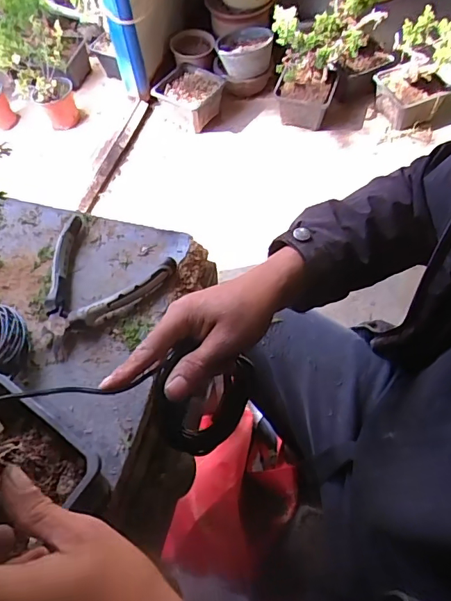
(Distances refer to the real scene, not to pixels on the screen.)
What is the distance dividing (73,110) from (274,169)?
0.691 m

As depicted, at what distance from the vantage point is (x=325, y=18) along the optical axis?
1.461 meters

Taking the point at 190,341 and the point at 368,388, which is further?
the point at 368,388

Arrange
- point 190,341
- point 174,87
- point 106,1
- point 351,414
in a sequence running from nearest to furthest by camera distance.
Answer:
1. point 190,341
2. point 351,414
3. point 106,1
4. point 174,87

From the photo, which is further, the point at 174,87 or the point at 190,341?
the point at 174,87

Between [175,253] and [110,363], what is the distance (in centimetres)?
13.1

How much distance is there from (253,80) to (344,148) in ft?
1.277

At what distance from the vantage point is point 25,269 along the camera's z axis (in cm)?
49.4

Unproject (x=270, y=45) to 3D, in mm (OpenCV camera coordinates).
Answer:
(144, -815, 1507)

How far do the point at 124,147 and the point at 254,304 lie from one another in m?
1.234

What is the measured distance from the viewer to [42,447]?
1.099 ft

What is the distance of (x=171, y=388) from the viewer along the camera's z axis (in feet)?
1.162

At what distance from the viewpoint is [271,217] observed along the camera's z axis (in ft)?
5.220

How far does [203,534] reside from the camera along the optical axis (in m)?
0.709

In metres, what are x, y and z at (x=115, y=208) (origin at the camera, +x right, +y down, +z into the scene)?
(-0.329, -0.275, 1.397)

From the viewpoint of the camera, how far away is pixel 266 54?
153.3cm

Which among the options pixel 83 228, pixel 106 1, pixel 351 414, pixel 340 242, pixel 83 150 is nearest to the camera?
pixel 340 242

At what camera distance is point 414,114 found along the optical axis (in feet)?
4.872

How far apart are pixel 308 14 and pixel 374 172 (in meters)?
0.805

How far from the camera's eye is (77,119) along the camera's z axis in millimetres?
1577

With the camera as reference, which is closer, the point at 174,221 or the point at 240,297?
the point at 240,297

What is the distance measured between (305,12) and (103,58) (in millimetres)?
805

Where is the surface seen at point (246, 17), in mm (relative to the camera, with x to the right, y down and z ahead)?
(73, -1000, 1663)
